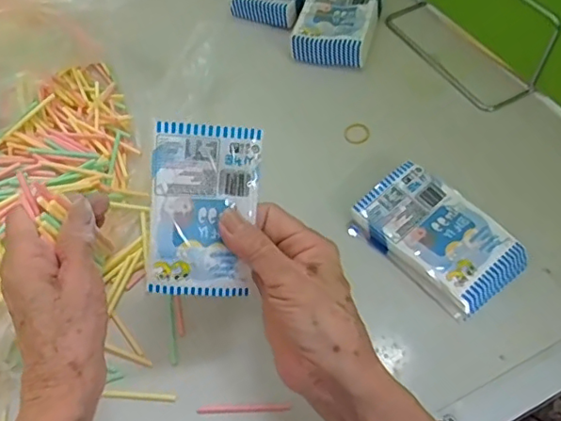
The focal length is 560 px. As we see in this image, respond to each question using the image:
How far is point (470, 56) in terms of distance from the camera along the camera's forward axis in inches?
22.20

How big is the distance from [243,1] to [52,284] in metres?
0.374

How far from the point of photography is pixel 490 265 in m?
0.415

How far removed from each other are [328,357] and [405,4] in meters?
0.432

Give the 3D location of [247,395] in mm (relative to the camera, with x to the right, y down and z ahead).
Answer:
(-23, 122, 374)

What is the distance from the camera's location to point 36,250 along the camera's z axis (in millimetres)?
303

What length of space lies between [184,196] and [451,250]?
0.201m

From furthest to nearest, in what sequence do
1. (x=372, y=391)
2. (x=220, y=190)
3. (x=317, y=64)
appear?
(x=317, y=64)
(x=220, y=190)
(x=372, y=391)

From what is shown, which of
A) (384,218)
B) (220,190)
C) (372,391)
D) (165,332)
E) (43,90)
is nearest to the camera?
(372,391)

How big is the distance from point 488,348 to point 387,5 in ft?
1.259

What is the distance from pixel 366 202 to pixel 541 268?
5.10 inches

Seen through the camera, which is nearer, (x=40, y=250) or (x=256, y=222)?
(x=40, y=250)

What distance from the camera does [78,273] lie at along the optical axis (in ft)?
0.983

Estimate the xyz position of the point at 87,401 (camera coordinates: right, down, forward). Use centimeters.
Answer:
(-10.0, 9.9, 28.0)

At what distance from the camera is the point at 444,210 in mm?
439

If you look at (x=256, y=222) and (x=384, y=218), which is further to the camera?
(x=384, y=218)

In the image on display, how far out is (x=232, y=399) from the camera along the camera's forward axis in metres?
0.375

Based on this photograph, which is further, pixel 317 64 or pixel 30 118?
pixel 317 64

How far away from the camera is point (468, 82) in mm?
583

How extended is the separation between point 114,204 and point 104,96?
0.118 m

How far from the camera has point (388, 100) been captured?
0.532m

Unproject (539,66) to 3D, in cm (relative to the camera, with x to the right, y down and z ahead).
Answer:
(21.3, -12.0, 50.2)

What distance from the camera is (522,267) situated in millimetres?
425
